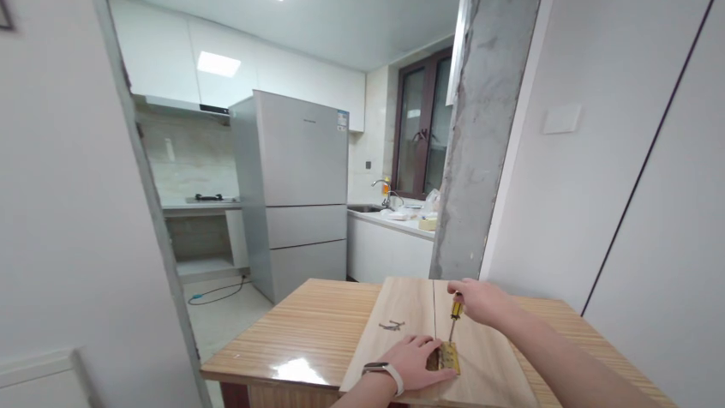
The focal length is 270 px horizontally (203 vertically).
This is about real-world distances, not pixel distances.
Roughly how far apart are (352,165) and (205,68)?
5.488ft

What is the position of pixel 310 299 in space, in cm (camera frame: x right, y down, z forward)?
(-15.3, 37.3, 77.0)

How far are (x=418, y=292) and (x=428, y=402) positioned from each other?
424mm

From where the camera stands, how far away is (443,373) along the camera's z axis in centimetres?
40.1

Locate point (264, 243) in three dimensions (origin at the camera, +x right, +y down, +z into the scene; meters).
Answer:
(-0.631, 0.347, 1.839)

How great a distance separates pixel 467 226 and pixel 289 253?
1.276 meters

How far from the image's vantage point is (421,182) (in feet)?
7.895

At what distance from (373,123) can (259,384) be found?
2646 mm

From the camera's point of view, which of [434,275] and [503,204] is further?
[434,275]

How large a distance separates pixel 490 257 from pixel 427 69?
1994 mm

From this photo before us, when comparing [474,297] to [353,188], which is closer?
[474,297]

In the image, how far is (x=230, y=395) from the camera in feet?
1.704

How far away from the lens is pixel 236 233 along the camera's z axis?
7.859ft

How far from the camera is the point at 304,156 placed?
68.57 inches

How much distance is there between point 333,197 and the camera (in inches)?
72.46

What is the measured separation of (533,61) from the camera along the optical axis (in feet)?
2.729

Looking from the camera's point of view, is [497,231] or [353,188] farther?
[353,188]

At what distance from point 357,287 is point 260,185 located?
3.685 feet

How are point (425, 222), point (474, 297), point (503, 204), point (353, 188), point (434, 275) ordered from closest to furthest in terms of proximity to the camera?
point (474, 297), point (503, 204), point (434, 275), point (425, 222), point (353, 188)

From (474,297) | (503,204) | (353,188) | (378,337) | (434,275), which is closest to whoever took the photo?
(474,297)

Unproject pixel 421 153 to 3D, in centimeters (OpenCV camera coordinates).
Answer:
(50.3, -55.6, 233.6)

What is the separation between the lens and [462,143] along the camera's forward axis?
1.020 metres

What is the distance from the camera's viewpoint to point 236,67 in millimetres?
2836
